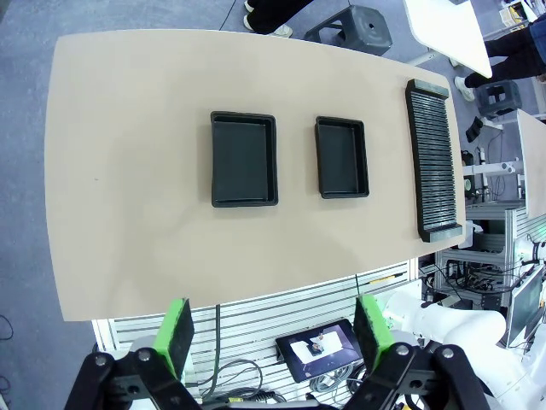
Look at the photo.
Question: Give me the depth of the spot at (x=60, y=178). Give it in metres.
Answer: about 0.491 metres

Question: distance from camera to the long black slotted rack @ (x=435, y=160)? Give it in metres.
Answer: about 0.843 metres

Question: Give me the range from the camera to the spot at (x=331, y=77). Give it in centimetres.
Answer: about 72.0 centimetres

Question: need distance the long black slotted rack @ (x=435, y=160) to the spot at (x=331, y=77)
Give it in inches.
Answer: about 16.2 inches

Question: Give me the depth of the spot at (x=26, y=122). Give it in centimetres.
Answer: about 110.3 centimetres

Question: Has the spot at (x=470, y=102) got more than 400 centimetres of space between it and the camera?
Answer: nope

